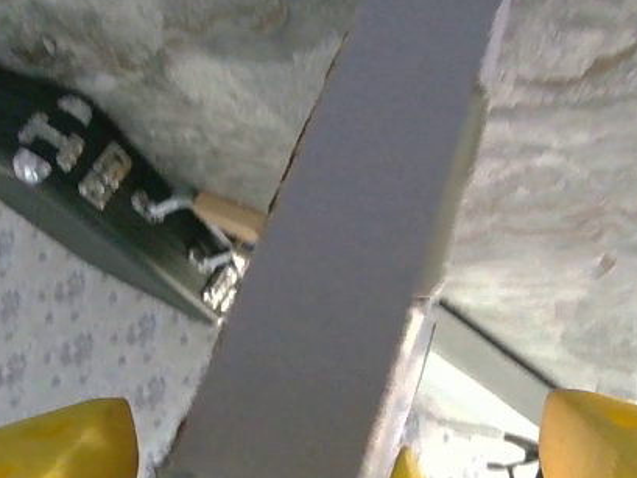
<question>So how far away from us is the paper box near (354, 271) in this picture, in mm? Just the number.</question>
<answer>118</answer>
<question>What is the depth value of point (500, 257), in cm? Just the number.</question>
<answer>30.1</answer>
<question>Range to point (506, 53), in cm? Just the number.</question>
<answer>17.4</answer>
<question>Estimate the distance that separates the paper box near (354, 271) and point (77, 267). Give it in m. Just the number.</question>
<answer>0.833</answer>
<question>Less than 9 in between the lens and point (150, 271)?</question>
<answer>No</answer>
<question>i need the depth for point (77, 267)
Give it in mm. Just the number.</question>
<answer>873</answer>
